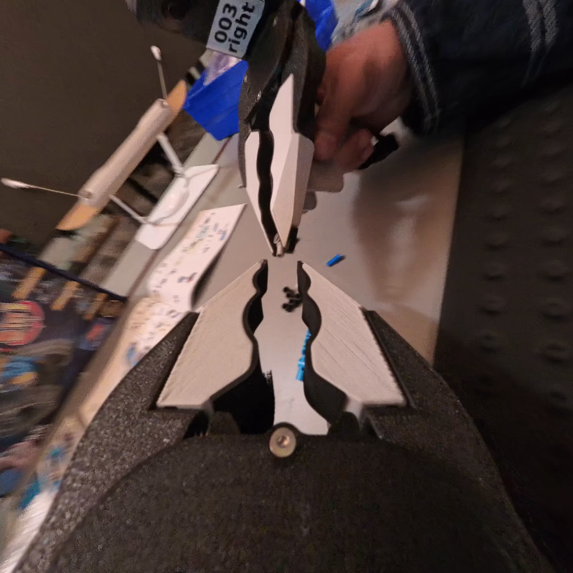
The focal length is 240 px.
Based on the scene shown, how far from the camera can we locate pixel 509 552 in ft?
0.13

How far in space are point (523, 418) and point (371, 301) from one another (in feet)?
0.34

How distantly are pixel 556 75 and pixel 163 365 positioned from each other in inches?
11.56

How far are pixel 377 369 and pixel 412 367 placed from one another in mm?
11

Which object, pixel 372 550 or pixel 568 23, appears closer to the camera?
pixel 372 550

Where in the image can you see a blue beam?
(302, 359)

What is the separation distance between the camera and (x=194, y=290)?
0.34 metres

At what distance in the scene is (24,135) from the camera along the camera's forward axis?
0.34m

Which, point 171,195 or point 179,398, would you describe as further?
point 171,195

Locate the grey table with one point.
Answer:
(387, 232)

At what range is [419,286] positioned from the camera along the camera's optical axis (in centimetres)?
17.8

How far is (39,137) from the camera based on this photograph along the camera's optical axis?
0.34 m

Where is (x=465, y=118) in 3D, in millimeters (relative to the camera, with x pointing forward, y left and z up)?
(227, -169, 159)

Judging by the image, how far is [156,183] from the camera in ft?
9.45

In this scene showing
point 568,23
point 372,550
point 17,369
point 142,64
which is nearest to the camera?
point 372,550

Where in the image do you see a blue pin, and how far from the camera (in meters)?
(334,260), 0.225 meters

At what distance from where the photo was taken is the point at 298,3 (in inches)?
5.78

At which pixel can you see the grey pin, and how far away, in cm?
[278,245], 15.3 cm

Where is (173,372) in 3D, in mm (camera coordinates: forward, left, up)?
(71, 33, -25)

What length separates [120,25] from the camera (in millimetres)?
369

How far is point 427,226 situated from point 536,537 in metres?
0.18
